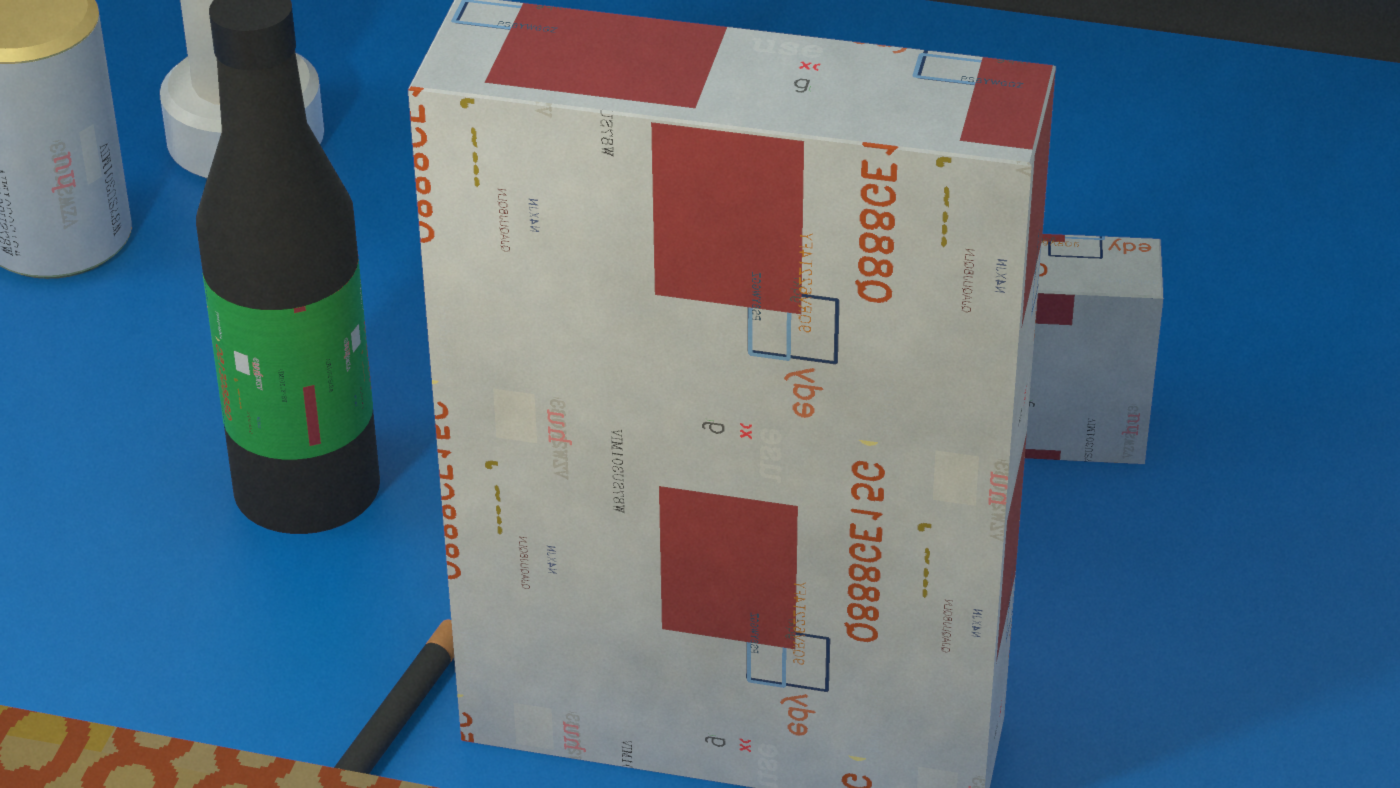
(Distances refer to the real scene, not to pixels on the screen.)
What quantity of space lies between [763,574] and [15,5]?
0.465 m

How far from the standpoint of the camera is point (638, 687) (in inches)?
44.30

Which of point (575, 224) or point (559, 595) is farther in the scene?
point (559, 595)

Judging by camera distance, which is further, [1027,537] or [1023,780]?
[1027,537]

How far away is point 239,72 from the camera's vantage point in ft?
3.707

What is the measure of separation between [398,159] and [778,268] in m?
0.496

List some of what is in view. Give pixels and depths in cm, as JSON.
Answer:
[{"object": "box", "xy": [729, 390], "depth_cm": 102.6}]

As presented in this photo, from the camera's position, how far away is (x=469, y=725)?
45.60 inches

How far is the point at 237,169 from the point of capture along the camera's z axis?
1.155 metres

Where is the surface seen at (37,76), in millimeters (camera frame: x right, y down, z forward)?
(-279, -134, 1311)

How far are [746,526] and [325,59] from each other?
1.758 ft

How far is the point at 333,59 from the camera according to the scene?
1.515 meters

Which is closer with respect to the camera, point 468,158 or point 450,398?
point 468,158

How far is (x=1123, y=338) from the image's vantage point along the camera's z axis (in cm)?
124.0

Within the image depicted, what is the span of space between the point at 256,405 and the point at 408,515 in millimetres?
86

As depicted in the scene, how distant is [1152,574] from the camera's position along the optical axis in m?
1.232

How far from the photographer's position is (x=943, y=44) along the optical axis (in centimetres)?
152.1

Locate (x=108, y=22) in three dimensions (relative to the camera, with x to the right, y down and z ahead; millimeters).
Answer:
(-293, -184, 1542)
